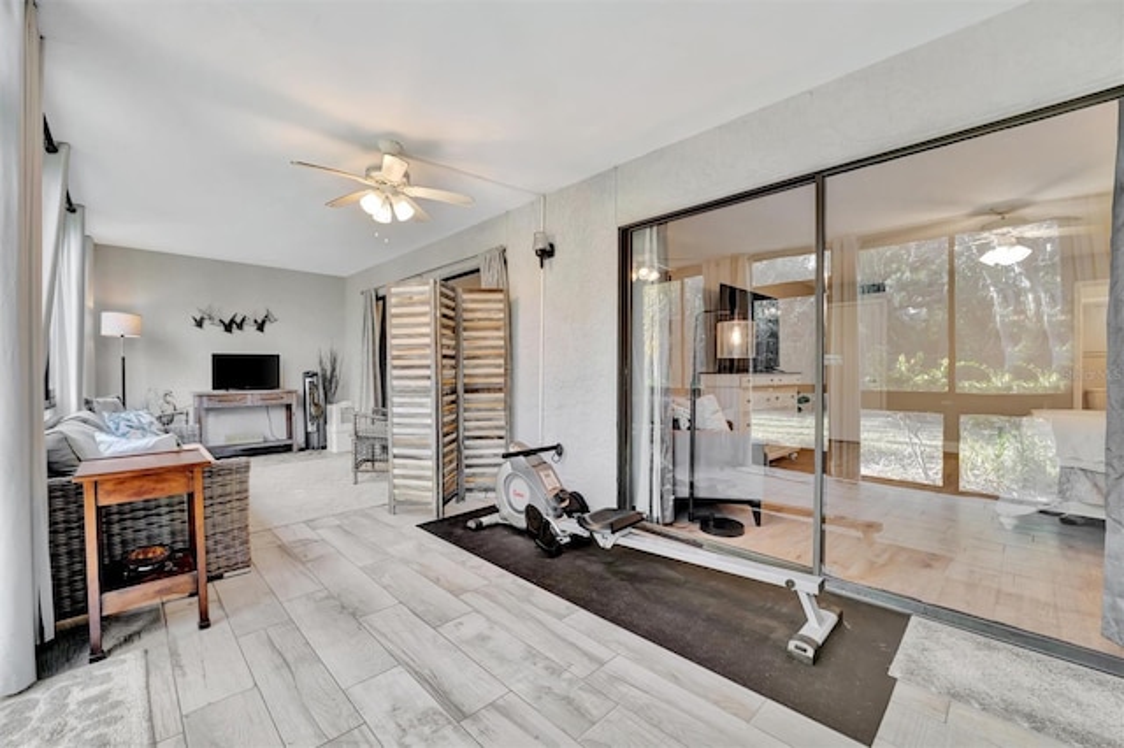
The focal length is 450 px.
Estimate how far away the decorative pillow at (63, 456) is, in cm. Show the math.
Edges: (61, 431), (61, 476)
Real size ≈ 23.3 cm
Apparent size = 476 - 431 = 45 px
Distance = focal length × real size / apparent size = 450 × 23.3 / 45 = 233.0 cm
